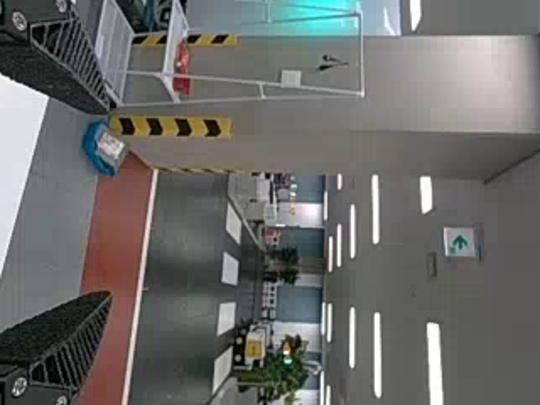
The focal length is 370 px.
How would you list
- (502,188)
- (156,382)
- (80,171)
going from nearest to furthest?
(80,171)
(502,188)
(156,382)

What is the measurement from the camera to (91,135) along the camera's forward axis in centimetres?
207.1

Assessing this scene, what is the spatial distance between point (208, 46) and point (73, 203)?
1.345 metres

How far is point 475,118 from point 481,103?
11.2cm

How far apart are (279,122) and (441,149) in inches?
42.63

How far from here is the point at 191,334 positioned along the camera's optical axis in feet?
15.766

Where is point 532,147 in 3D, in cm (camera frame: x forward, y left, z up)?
(231.3, -161.3, 33.8)

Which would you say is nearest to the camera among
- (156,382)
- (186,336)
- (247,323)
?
(156,382)

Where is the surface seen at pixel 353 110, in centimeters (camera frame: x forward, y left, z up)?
(226.9, -50.9, 56.4)

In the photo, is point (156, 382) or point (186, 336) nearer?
point (156, 382)

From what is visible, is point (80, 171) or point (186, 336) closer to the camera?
point (80, 171)

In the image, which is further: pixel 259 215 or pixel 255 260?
pixel 255 260

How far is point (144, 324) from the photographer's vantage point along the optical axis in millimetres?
3129

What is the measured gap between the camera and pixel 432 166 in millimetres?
2726

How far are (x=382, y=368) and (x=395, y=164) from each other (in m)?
4.348

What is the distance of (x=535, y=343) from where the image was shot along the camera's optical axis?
2.302 m

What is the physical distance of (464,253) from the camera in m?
2.932

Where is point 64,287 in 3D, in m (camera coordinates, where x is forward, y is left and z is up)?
(1.960, 1.131, -0.470)

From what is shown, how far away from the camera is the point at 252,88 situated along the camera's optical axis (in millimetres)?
2349

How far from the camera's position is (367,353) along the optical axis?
7.028 metres

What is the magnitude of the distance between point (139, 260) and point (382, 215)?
4.580 m

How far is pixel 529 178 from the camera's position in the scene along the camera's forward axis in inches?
95.51

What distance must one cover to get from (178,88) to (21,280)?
1.320 metres
